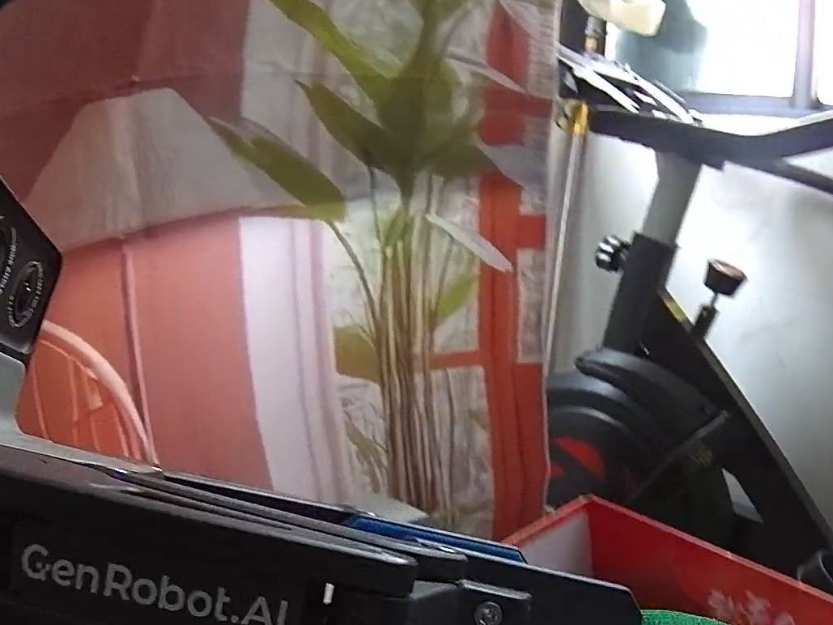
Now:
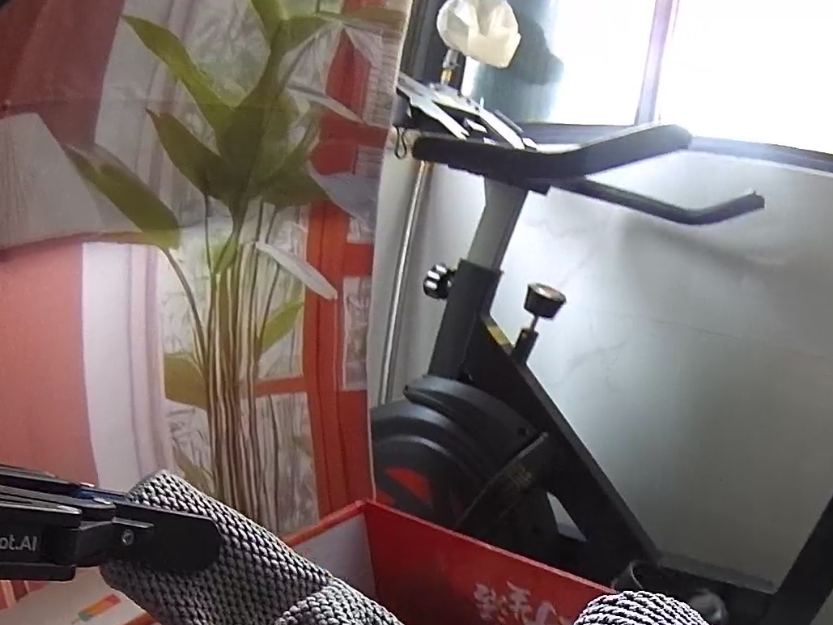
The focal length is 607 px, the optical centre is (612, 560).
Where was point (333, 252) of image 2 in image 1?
[506, 225]
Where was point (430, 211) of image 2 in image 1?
[587, 181]
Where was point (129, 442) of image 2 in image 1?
[299, 418]
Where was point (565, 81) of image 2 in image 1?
[710, 48]
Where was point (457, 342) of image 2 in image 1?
[633, 315]
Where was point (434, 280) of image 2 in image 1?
[607, 252]
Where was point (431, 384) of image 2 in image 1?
[605, 357]
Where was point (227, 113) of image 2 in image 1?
[385, 84]
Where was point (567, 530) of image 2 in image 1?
[743, 510]
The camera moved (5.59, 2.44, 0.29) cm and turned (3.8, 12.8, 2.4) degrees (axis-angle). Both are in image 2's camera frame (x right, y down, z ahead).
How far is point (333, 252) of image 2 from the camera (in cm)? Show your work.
Match in image 1: (506, 225)
Lens distortion: too large to triangulate
Estimated depth: about 60.5 cm
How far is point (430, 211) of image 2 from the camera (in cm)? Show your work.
Match in image 1: (587, 181)
Lens distortion: too large to triangulate
Estimated depth: about 102.0 cm
